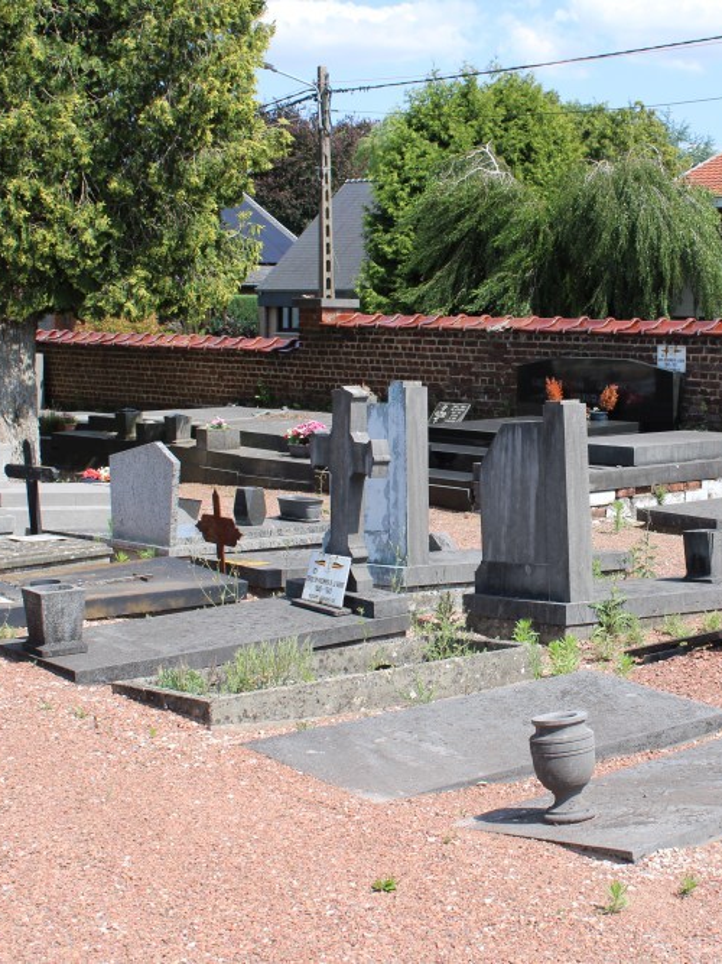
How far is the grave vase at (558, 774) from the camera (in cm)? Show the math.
Edges: (558, 711), (572, 823)
Actual size ≈ 38.2 cm
Apparent size = √((572 - 558)² + (823 - 711)²) = 113 px
Focal length ≈ 1520 px
Depth = focal length · actual size / apparent size = 1520 · 38.2 / 113 = 513.8 cm
